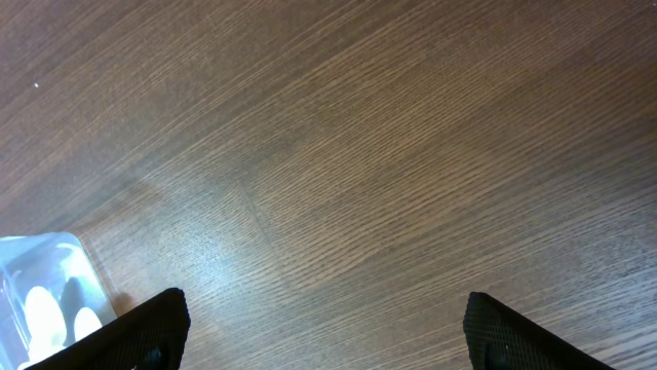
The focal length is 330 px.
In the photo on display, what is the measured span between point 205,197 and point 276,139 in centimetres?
7.7

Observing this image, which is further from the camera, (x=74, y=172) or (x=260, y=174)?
(x=74, y=172)

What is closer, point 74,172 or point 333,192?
point 333,192

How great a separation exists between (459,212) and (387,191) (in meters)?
0.050

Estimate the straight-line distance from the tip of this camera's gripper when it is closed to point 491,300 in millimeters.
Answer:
44

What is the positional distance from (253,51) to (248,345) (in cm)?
23.2

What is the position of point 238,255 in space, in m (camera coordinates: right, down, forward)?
(-0.069, 0.057, 0.266)

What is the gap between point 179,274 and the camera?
27.9cm

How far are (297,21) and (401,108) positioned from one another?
0.335 feet

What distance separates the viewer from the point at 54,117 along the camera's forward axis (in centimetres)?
30.2

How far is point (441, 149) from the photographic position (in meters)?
0.228

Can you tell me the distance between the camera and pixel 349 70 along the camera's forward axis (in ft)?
0.788

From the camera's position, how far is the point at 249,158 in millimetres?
260

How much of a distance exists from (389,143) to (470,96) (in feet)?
0.202

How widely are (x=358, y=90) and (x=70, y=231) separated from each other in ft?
0.946

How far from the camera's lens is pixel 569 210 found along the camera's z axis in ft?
0.695

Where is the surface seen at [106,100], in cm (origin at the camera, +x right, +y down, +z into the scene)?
(-19.2, -7.3, 28.9)

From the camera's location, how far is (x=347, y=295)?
0.247m

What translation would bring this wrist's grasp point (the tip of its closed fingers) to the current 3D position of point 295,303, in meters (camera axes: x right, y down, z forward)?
(-0.023, 0.058, 0.162)

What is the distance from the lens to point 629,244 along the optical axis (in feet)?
0.673

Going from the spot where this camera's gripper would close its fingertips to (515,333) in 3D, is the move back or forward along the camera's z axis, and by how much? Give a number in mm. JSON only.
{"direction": "back", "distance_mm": 25}

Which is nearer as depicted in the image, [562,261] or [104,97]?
[562,261]

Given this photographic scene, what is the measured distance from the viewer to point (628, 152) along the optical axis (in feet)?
0.667

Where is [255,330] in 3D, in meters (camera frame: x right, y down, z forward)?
(-0.056, 0.117, 0.265)

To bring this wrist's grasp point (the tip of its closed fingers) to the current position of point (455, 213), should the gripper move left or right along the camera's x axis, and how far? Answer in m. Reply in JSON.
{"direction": "right", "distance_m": 0.089}
